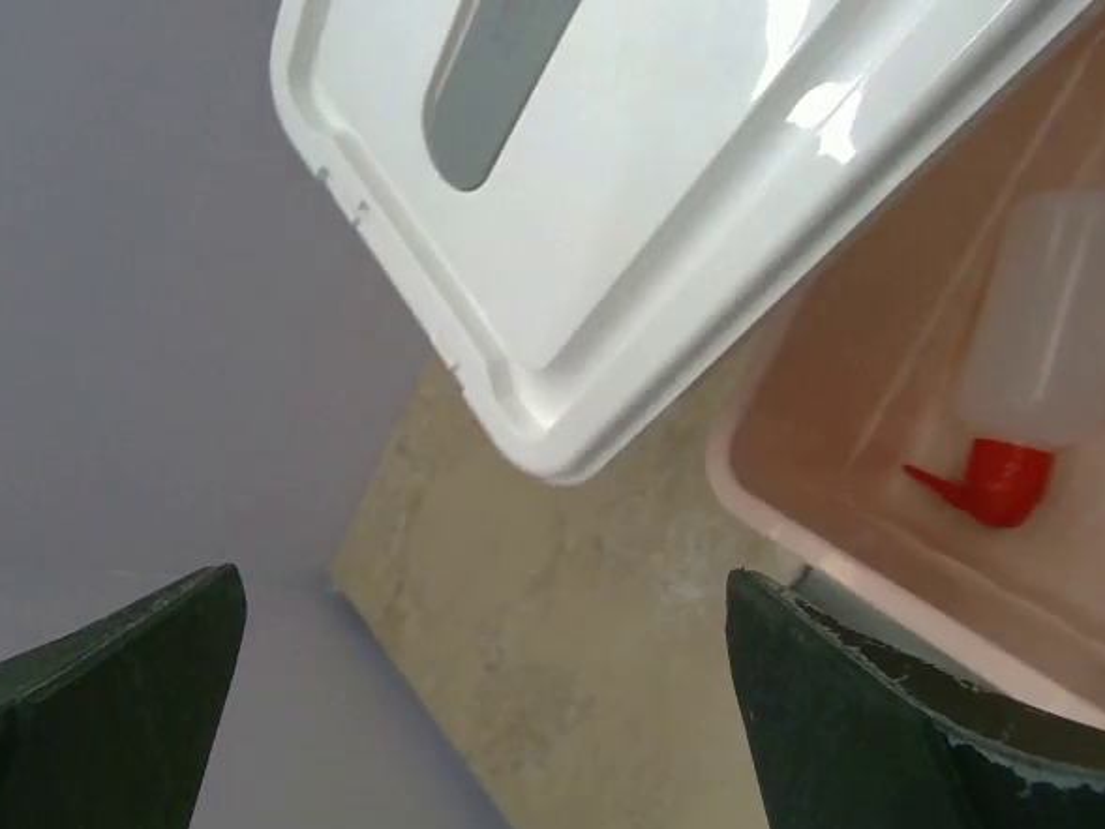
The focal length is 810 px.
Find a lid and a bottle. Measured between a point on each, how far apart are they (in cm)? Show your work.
Lid: pixel (616, 188), depth: about 23.5 cm
Bottle: pixel (1051, 317), depth: about 35.4 cm
Difference across the image: about 20.7 cm
Depth difference = 35.4 - 23.5 = 11.9 cm
Total distance = sqrt(difference across the image^2 + depth difference^2) = sqrt(20.7^2 + 11.9^2) = 23.9 cm
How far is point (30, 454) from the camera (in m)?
0.58
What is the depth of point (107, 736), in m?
0.10
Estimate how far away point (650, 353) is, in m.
0.23
